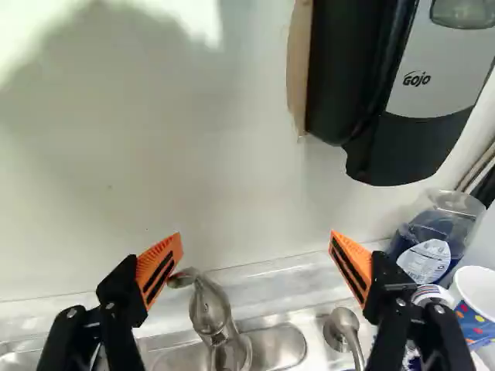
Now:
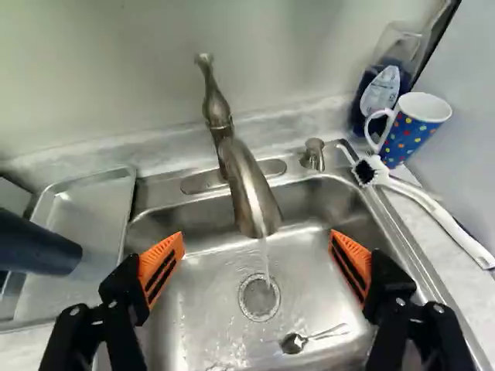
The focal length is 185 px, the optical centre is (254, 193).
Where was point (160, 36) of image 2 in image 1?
[153, 209]
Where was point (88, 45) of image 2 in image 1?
[65, 217]
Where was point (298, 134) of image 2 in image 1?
[318, 287]
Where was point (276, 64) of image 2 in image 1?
[289, 223]
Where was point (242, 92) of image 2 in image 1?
[248, 248]
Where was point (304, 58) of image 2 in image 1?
[321, 217]
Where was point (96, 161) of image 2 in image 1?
hidden
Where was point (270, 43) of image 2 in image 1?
[282, 208]
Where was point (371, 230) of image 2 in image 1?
out of view
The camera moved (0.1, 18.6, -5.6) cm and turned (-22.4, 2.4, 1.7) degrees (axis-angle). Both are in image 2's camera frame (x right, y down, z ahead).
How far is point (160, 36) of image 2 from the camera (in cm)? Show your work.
Same point in image 1: (153, 209)
Lens distortion: small
Without the rotation = (153, 209) rotated by (22.4, -2.4, -1.7) degrees = (138, 138)
Shift in y = 138 - 36 = 102 px
Pixels from centre = 138 - 193 = -55 px
Depth = (focal length * move down - pixels from centre * move ahead) / shift = (185 * 18.6 - (-55) * (-5.6)) / 102 = (3441 - 308) / 102 = 3133 / 102 = 30.7 cm
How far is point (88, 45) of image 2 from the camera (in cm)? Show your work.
Same point in image 1: (65, 217)
Lens distortion: too large to triangulate
Depth by eye: about 28.7 cm
